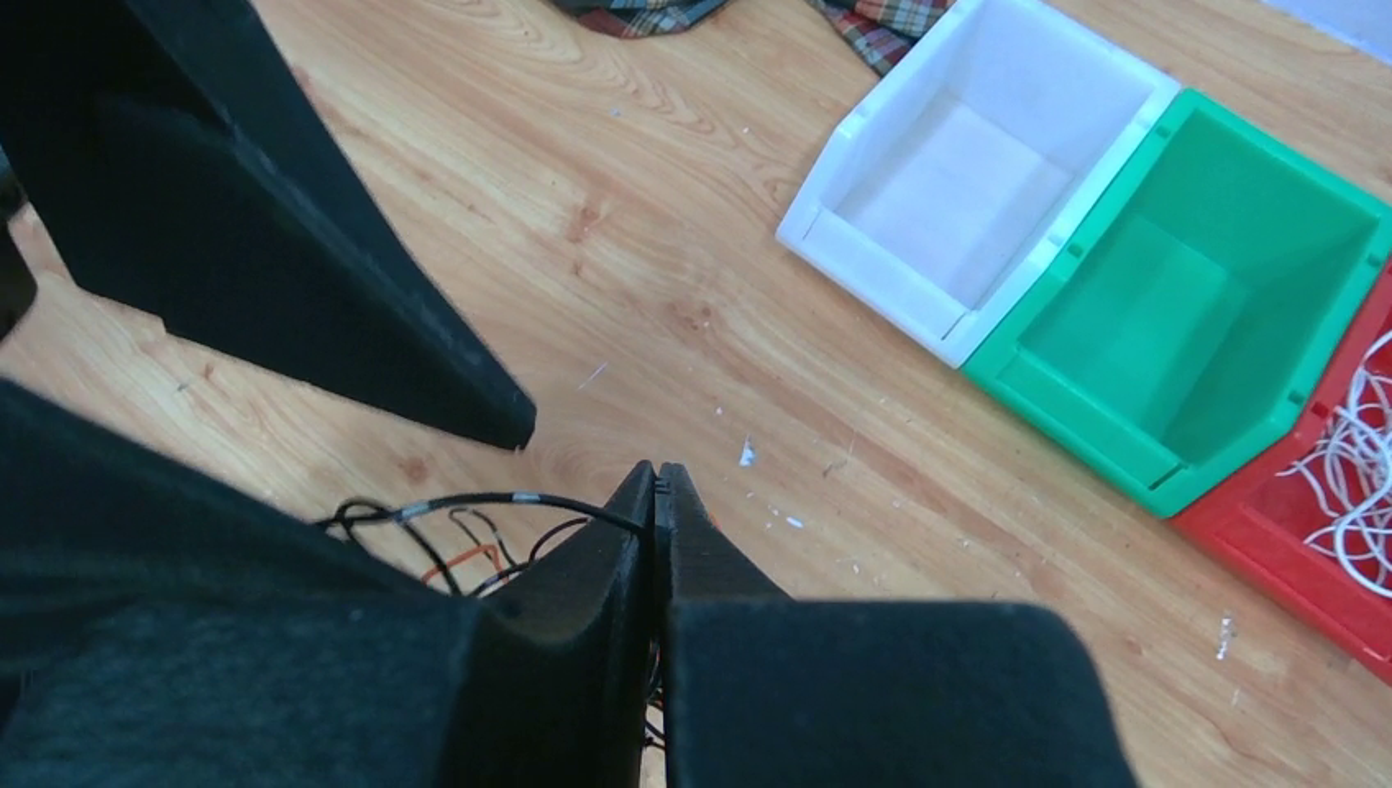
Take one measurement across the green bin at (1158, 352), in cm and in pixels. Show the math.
True span ≈ 18.5 cm
Edge pixels: (1083, 459), (1303, 156)
Span in the image = √((1303 − 1083)² + (459 − 156)²) = 374 px
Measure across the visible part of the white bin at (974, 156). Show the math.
True span ≈ 11.8 cm
Edge pixels: (877, 86), (1071, 230)
Span in the image = √((1071 − 877)² + (230 − 86)²) = 242 px
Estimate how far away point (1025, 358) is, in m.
0.344
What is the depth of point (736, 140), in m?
0.437
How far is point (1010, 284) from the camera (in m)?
0.336
